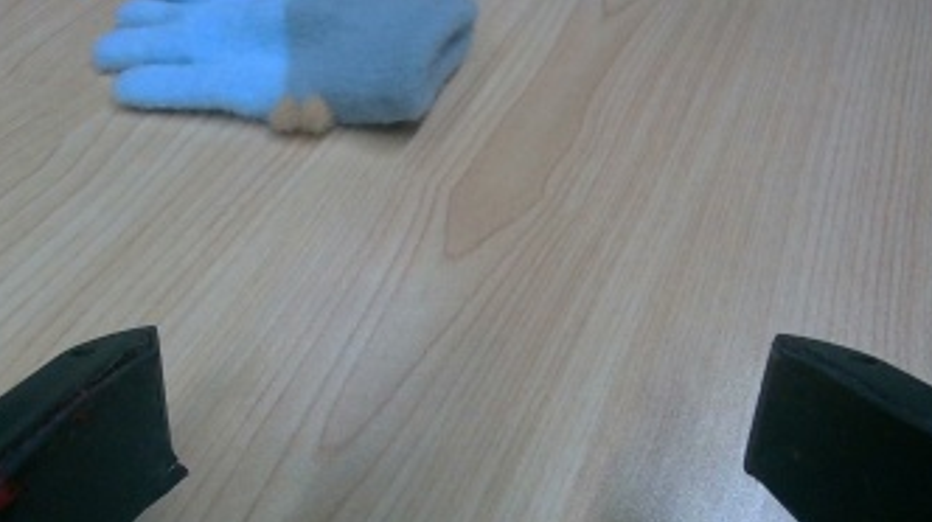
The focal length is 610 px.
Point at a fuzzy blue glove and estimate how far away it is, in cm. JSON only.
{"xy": [307, 63], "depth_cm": 18.5}
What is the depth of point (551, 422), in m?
0.127
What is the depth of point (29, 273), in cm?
15.8
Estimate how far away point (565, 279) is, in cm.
14.8
